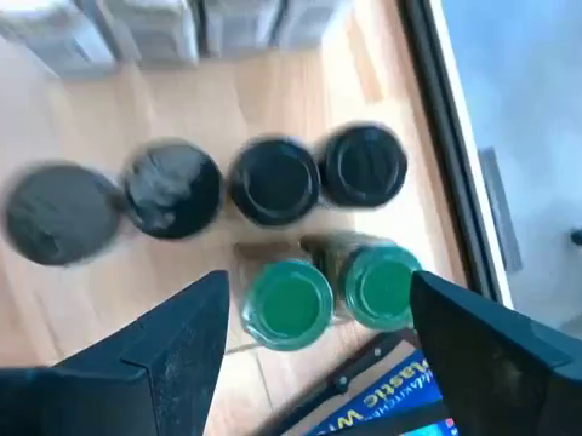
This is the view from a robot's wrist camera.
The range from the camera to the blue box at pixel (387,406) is thirty-three centimetres.
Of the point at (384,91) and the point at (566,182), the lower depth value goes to the point at (384,91).
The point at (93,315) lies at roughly thirty-one centimetres from the camera.
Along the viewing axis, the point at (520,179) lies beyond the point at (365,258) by one hundred twelve centimetres.
